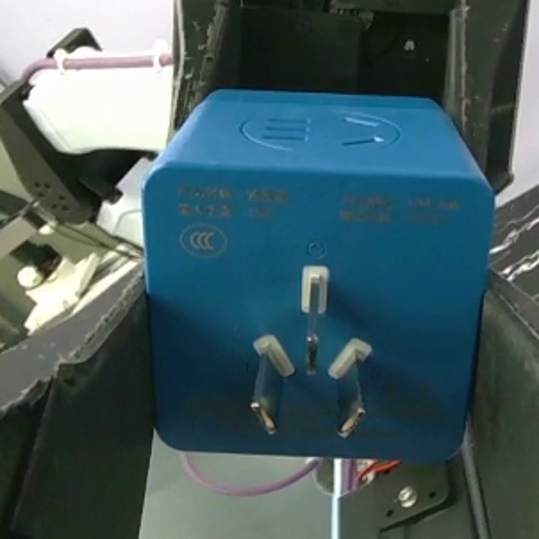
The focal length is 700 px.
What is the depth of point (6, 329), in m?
2.59
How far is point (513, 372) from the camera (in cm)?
10.5
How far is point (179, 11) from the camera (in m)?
0.19
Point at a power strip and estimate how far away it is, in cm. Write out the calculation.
Location: (318, 223)
Endpoints: (147, 267), (484, 283)
Size in the image = sqrt((484 - 147)**2 + (283 - 267)**2) = 337 px
Physical size ~ 5.8 cm
Depth = focal length * physical size / size in the image = 700 * 5.8 / 337 = 12.0 cm
